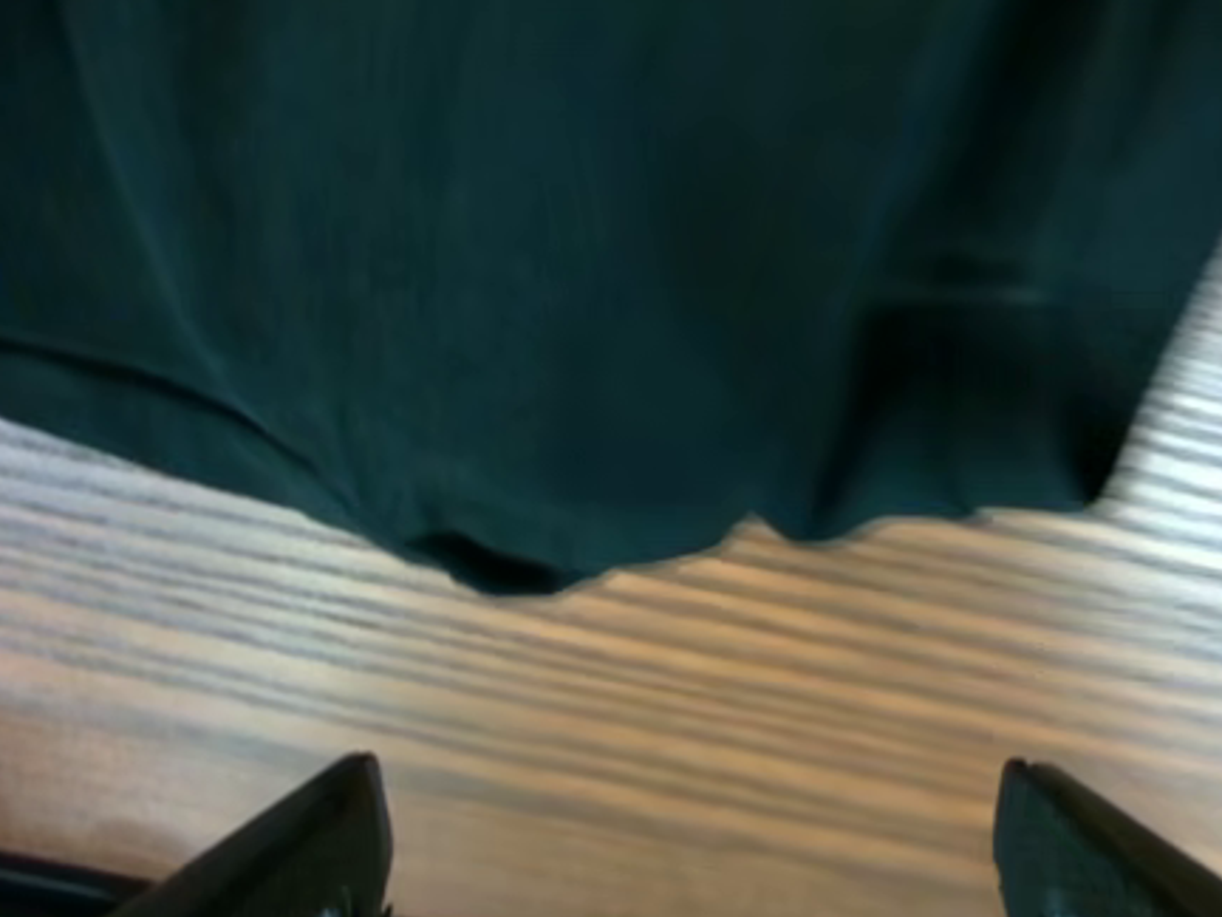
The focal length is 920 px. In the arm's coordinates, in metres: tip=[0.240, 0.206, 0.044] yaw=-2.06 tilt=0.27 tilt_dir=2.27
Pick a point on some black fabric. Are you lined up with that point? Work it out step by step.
Black fabric: at (555, 355)
Where the gripper would land: (745, 509)
Gap right in the picture ~ -0.025 m
Gap up in the picture ~ 0.024 m
Picture right, in the arm's axes = (cos(yaw), sin(yaw)) = (cos(-2.06), sin(-2.06)) = (-0.470, -0.883)
Picture up, in the arm's axes = (-sin(yaw), cos(yaw)) = (0.883, -0.470)
Move = gap right * picture right + gap up * picture up = -0.025 * (-0.470, -0.883) + 0.024 * (0.883, -0.470) = (0.033, 0.011) m
Goal = tip + move = (0.240, 0.206) + (0.033, 0.011) = (0.273, 0.217) m
Length of the move = sqrt(0.033**2 + 0.011**2) = 0.035 m
Lined up (within 0.02 m)? 0.035 >= 0.02, so no
